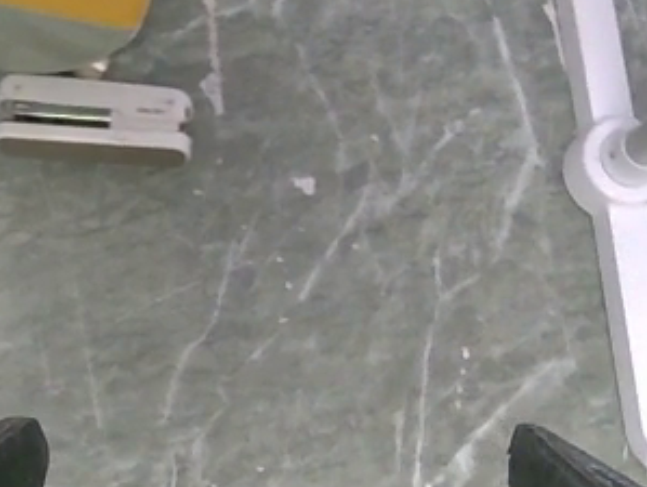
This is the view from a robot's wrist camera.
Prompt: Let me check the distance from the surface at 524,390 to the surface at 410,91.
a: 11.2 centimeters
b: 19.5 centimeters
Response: b

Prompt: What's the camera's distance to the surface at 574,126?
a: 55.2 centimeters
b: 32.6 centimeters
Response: a

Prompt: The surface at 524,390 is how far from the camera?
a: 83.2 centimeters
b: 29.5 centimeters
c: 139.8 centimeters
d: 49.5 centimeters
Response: d

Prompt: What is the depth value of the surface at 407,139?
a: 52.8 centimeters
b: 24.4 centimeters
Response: a

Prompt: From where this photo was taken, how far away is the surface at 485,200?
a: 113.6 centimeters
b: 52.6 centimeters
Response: b

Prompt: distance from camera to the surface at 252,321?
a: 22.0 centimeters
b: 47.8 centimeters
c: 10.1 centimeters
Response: b

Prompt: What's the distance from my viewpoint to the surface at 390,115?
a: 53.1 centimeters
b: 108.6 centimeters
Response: a

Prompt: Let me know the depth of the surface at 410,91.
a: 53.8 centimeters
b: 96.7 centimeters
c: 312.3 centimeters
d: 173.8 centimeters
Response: a

